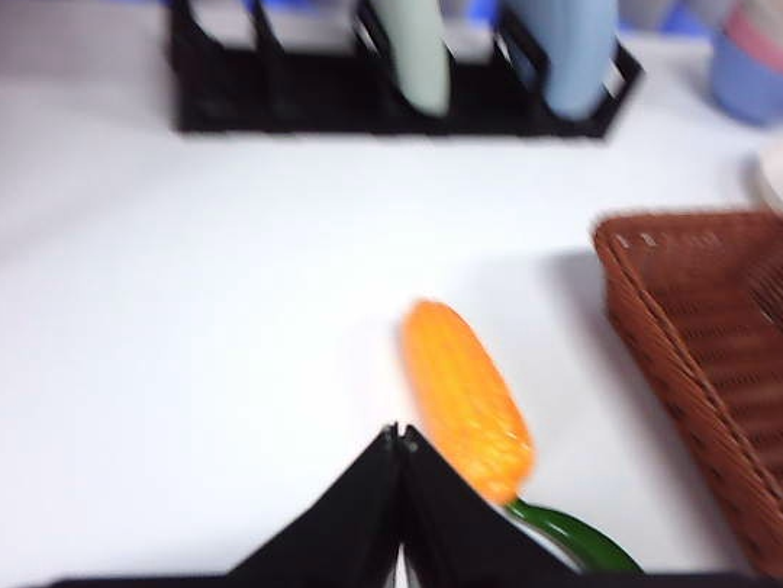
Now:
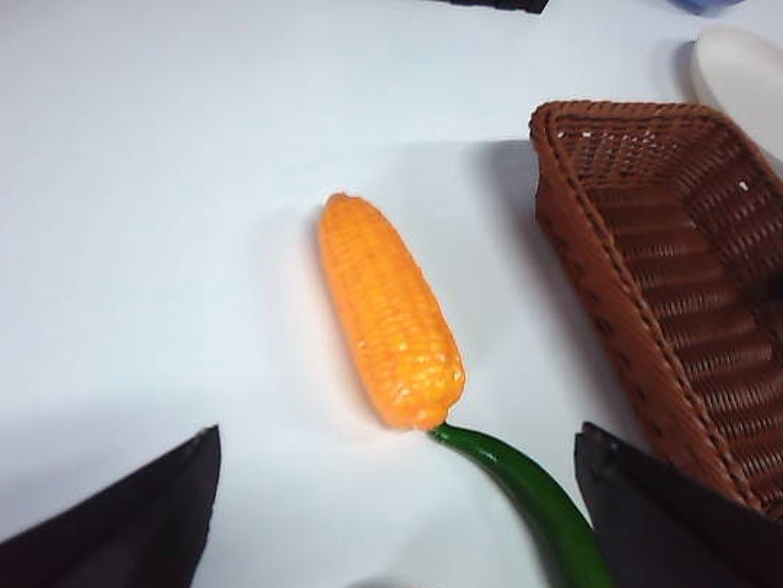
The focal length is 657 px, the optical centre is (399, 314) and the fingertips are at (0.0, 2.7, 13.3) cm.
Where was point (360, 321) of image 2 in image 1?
[437, 405]
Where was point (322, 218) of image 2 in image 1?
[406, 320]
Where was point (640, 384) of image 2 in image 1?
[714, 464]
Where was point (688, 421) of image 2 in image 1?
[759, 496]
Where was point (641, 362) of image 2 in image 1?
[711, 441]
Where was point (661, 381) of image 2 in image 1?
[731, 458]
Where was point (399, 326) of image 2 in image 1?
[471, 408]
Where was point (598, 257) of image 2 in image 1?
[663, 347]
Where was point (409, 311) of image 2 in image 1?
[481, 395]
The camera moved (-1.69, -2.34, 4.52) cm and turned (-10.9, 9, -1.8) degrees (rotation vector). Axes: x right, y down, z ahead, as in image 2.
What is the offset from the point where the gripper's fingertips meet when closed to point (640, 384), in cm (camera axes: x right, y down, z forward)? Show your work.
Match in image 1: (714, 464)
Lens distortion: small
With the camera's turn undone = (714, 464) rotated by (10.9, -9, 1.8) degrees = (586, 339)
Shift in x = 586 - 640 = -54 px
Pixels from centre = 586 - 399 = 187 px
Depth = (focal length * move right - pixels from centre * move ahead) / shift = (657 * (-1.69) - 187 * 4.52) / (-54) = (-1110.33 - 845.24) / (-54) = -1955.57 / (-54) = 36.2 cm
Right of the camera = (x - centre x) * depth / focal length = (640 - 399) * 36.2 / 657 = 13.3 cm
Down from the camera = (y - centre y) * depth / focal length = (384 - 314) * 36.2 / 657 = 3.9 cm
Offset = (right, down, depth) - fingertips = (13.3, 3.9, 36.2) - (0.0, 2.7, 13.3) = (13.3, 1.2, 22.9) cm
Between the fingers? no
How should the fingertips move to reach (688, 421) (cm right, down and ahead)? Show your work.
Match in image 1: (759, 496)
Lens distortion: small
With the camera's turn undone = (759, 496) rotated by (10.9, -9, 1.8) degrees = (622, 367)
Shift in x = 622 - 688 = -66 px
Pixels from centre = 622 - 399 = 223 px
Depth = (focal length * move right - pixels from centre * move ahead) / shift = (657 * (-1.69) - 223 * 4.52) / (-66) = (-1110.33 - 1007.96) / (-66) = -2118.29 / (-66) = 32.1 cm
Right of the camera = (x - centre x) * depth / focal length = (688 - 399) * 32.1 / 657 = 14.1 cm
Down from the camera = (y - centre y) * depth / focal length = (421 - 314) * 32.1 / 657 = 5.2 cm
Offset = (right, down, depth) - fingertips = (14.1, 5.2, 32.1) - (0.0, 2.7, 13.3) = (14.1, 2.5, 18.8) cm
Between the fingers? no
